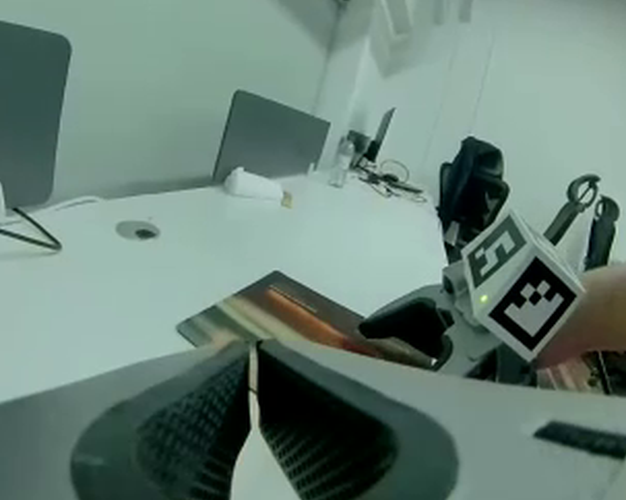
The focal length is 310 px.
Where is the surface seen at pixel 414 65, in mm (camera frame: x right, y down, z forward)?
(922, -1523, 2373)

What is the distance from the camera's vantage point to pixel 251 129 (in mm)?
763

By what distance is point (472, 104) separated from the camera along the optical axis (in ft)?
7.673

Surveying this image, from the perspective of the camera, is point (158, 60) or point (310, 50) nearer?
point (158, 60)

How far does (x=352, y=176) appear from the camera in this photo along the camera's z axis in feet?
5.527

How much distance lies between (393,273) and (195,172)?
78.7cm

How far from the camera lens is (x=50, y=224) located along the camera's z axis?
1.094 feet

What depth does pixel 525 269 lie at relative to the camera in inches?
7.97

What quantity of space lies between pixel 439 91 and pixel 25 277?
2.869 meters

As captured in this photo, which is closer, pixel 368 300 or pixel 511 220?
pixel 511 220

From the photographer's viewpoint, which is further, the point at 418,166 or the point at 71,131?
the point at 418,166

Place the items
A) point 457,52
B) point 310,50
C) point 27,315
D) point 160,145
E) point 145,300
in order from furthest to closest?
point 457,52
point 310,50
point 160,145
point 145,300
point 27,315

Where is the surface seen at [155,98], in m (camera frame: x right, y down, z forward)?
(-0.434, -0.422, 0.732)

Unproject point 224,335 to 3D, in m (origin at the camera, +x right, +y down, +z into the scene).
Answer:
(-0.086, 0.088, 0.304)

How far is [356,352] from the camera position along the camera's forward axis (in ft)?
1.166

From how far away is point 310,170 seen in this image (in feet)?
4.507

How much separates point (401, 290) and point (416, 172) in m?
2.300

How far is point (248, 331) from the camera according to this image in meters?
0.325

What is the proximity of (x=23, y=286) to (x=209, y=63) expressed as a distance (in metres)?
0.908

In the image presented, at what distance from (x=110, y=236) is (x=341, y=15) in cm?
191.2

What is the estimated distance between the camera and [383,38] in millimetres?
1971

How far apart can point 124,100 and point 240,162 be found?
35.3cm

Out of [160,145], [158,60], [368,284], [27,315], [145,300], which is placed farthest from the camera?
[160,145]
